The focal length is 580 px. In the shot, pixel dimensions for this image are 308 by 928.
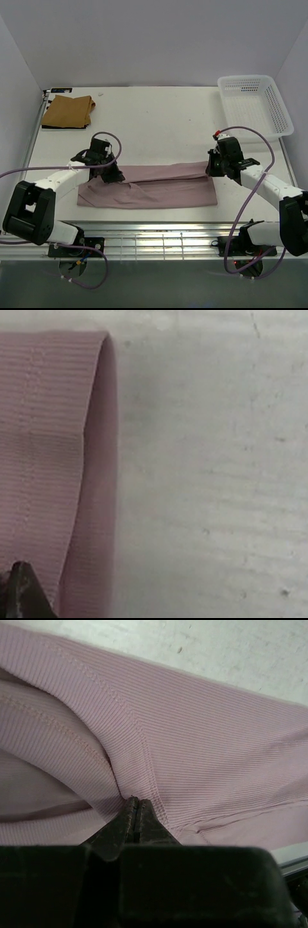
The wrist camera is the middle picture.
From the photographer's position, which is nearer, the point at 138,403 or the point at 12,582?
the point at 12,582

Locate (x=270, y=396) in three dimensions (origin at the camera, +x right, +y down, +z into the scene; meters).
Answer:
(0.030, -0.018, 0.168)

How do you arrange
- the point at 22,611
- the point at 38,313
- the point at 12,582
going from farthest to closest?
the point at 38,313 > the point at 12,582 > the point at 22,611

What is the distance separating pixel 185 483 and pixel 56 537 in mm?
41

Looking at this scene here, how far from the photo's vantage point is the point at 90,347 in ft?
0.537

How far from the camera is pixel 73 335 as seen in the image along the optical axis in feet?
0.539

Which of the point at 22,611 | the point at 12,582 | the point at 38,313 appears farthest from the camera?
the point at 38,313

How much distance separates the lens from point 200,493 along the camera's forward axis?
17.2 cm

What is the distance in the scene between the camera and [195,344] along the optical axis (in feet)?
0.542

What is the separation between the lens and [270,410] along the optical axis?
16.8 centimetres

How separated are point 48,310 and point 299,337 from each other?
2.66 inches

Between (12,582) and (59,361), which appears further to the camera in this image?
(59,361)

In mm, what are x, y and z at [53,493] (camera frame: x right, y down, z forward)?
(-30, 9, 169)

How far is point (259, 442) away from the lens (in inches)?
6.68

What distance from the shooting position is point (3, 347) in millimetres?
164

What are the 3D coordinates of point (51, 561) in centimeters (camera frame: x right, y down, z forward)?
(-3.1, 2.9, 17.1)

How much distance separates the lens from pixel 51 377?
16.5cm

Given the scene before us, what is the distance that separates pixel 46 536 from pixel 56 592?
0.018 meters

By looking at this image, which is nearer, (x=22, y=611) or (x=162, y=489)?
(x=22, y=611)

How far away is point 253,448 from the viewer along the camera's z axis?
0.558 ft

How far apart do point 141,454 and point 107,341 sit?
1.31 inches
